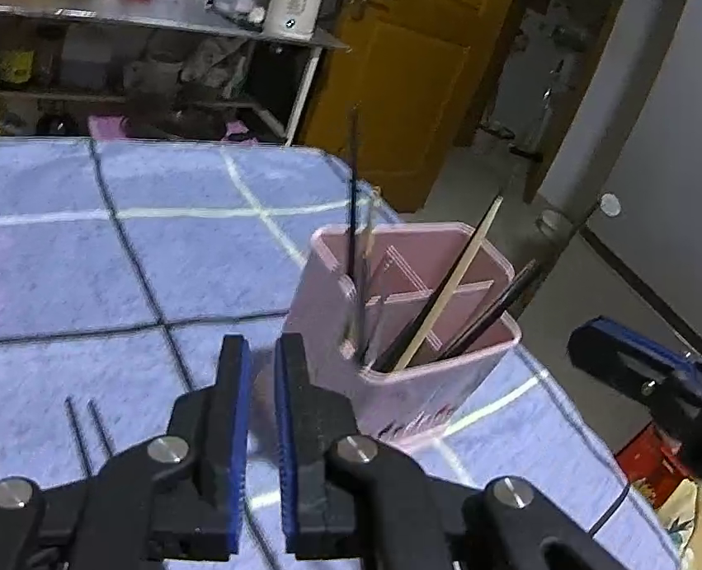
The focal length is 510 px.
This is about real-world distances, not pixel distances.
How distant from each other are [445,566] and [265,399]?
31.8cm

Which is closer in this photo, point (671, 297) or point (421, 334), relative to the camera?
point (421, 334)

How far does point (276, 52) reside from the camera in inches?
63.29

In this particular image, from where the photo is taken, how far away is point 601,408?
4.184ft

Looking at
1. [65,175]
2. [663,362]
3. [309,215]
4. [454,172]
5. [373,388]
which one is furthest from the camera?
[454,172]

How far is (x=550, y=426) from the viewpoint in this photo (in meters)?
0.452

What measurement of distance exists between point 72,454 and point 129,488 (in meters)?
0.253

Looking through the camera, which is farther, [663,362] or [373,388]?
[373,388]

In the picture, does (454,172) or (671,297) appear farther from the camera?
(454,172)

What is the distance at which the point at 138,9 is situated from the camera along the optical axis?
1.083 meters

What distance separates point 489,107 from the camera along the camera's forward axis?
137.50 inches

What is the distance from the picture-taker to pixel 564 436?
1.478 ft

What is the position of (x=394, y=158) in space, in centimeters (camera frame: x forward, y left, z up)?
(201.3, -18.5, 50.5)

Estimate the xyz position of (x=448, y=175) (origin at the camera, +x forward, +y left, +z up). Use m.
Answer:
(2.866, -0.575, 0.615)

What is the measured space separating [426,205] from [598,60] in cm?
145.0

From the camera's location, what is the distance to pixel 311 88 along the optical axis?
1.590 meters

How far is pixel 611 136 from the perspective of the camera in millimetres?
2607

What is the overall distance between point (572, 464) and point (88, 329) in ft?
1.421

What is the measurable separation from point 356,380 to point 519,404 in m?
0.254

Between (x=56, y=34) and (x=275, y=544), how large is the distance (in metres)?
1.469

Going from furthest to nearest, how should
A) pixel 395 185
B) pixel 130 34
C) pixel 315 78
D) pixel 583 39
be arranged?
pixel 583 39 > pixel 395 185 > pixel 315 78 > pixel 130 34

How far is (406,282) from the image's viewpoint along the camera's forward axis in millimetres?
341

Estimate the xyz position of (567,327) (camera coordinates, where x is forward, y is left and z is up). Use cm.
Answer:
(126.1, -57.8, -12.4)
